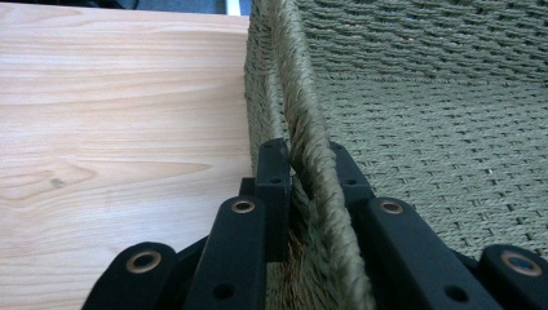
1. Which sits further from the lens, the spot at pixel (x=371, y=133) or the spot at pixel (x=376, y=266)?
the spot at pixel (x=371, y=133)
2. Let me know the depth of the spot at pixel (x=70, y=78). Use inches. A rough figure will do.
9 inches
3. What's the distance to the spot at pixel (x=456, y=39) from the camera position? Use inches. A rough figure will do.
10 inches
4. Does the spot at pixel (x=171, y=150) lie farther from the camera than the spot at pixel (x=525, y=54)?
no
